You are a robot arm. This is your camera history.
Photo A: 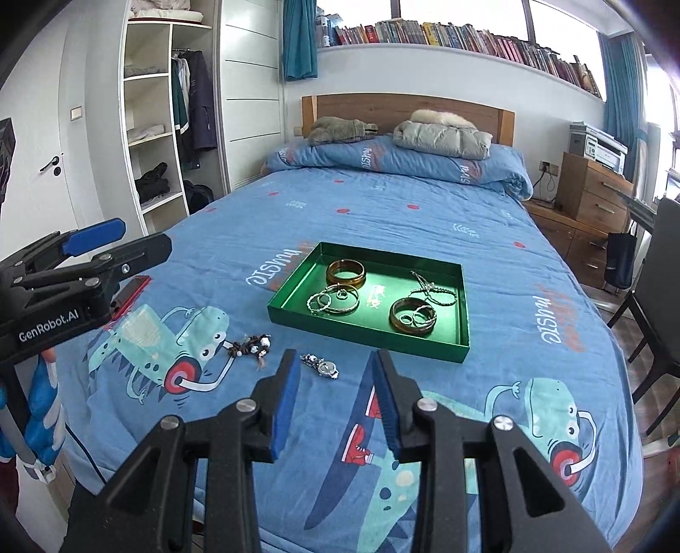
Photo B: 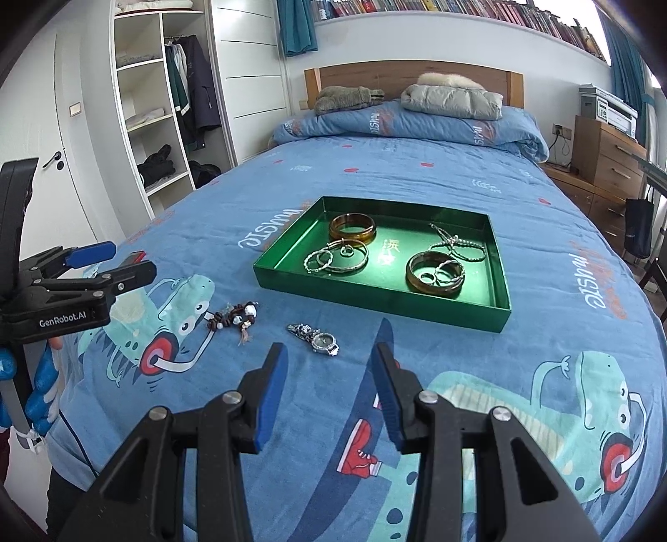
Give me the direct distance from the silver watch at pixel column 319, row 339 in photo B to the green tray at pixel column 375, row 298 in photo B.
It's about 71 millimeters.

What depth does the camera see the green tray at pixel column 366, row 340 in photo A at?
Maybe 356 millimeters.

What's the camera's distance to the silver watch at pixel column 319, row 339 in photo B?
Approximately 251 millimeters.

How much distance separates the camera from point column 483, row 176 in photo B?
627 millimeters from the camera.

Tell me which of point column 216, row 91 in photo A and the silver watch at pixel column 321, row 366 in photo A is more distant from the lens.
The farther one is point column 216, row 91 in photo A.

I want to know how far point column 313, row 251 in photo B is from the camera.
Maybe 374 millimeters.

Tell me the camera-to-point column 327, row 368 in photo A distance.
Approximately 328 millimeters.

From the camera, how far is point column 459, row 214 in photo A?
830 millimeters, roughly.

